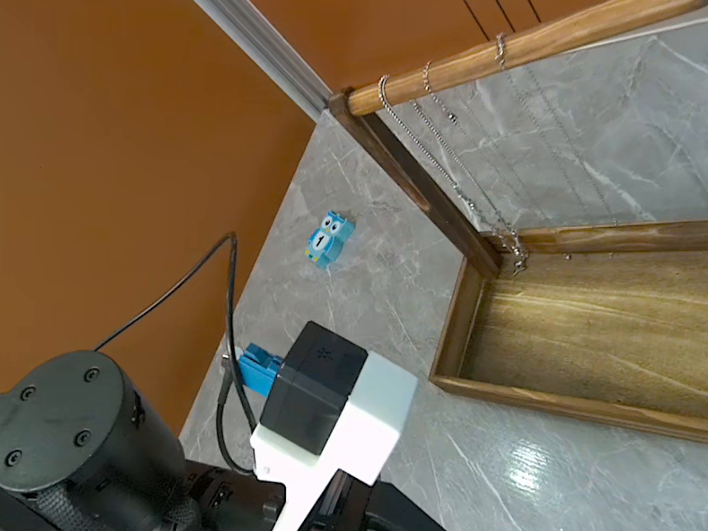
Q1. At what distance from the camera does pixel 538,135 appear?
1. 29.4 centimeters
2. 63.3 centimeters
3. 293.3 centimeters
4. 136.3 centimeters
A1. 2.

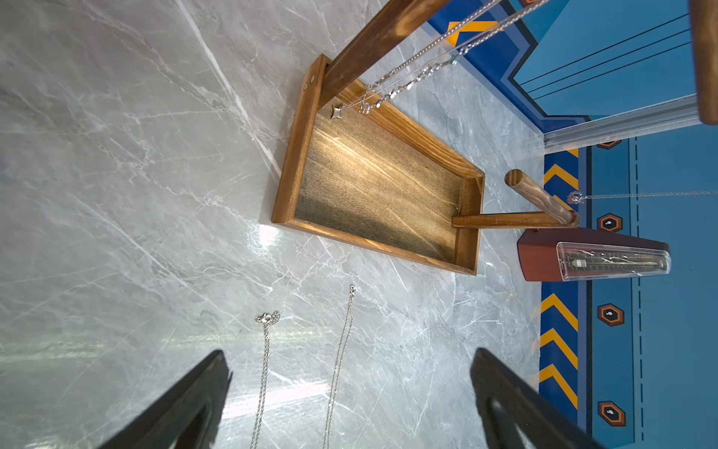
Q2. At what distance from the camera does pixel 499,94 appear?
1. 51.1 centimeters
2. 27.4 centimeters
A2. 1.

